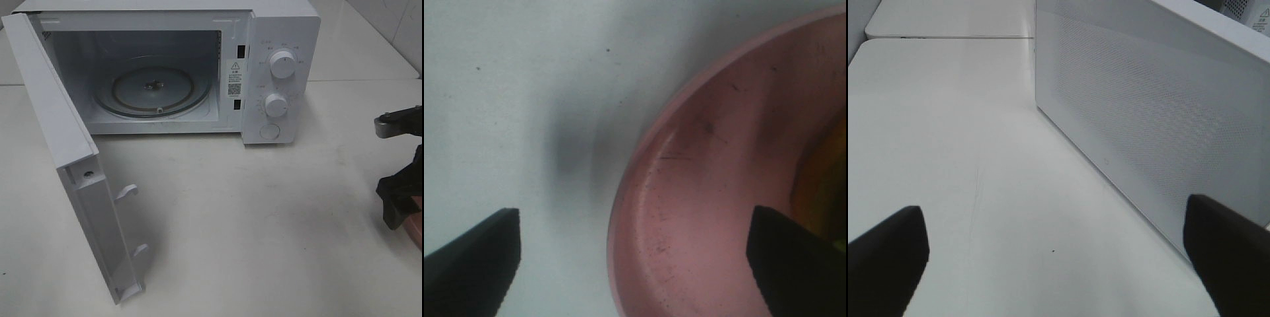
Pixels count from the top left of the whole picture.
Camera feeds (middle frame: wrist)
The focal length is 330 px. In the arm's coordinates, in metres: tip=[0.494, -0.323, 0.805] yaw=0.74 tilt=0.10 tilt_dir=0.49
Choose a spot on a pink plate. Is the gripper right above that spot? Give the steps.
Pink plate: at (707, 218)
Where the gripper would land: (626, 184)
Offset right in the picture ≈ 0.041 m
Offset up in the picture ≈ -0.021 m
Picture right, in the arm's axes = (cos(yaw), sin(yaw)) = (cos(0.74), sin(0.74)) = (0.738, 0.674)
Picture up, in the arm's axes = (-sin(yaw), cos(yaw)) = (-0.674, 0.738)
Move = offset right × picture right + offset up × picture up = 0.041 × (0.738, 0.674) + (-0.021) × (-0.674, 0.738) = (0.044, 0.012) m
Target = tip + move = (0.494, -0.323) + (0.044, 0.012) = (0.538, -0.311) m
Length of the move = √(0.044² + 0.012²) = 0.046 m
Lined up (within 0.02 m)? 0.046 ≥ 0.02, so no
